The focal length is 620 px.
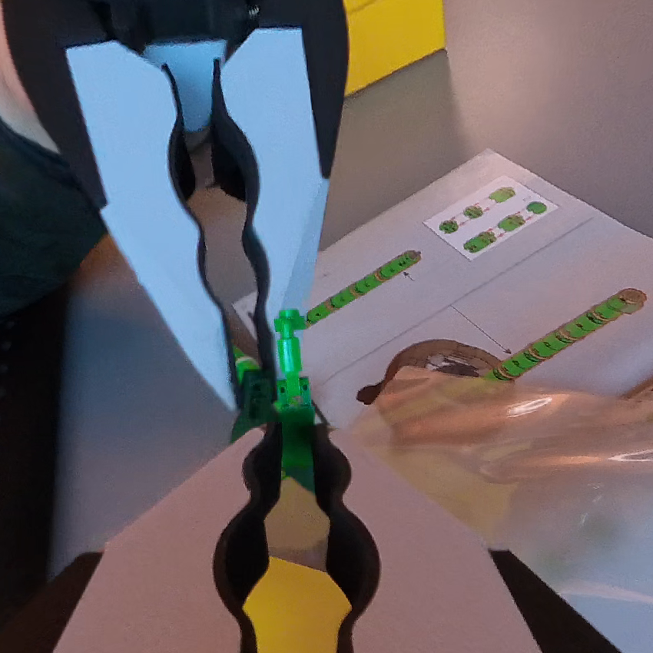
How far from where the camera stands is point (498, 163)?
15.45 inches

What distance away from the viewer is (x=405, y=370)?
0.959ft

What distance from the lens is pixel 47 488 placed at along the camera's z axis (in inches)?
12.00

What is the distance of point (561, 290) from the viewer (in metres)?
0.302

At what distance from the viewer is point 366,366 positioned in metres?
0.306

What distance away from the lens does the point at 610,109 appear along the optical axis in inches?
15.48

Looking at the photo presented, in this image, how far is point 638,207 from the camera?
0.327 m
